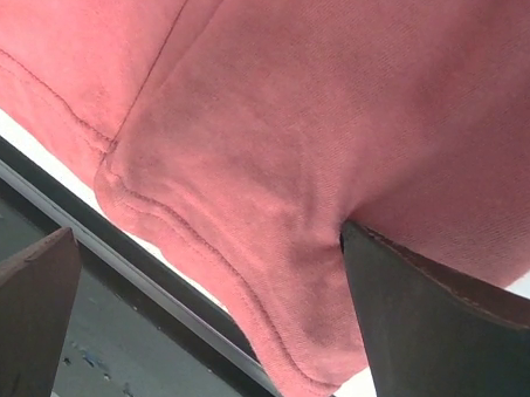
| the red cloth at (262, 69) sideways correction | Right by 0.015 m |
| viewer distance to the red cloth at (262, 69) | 0.135 m |
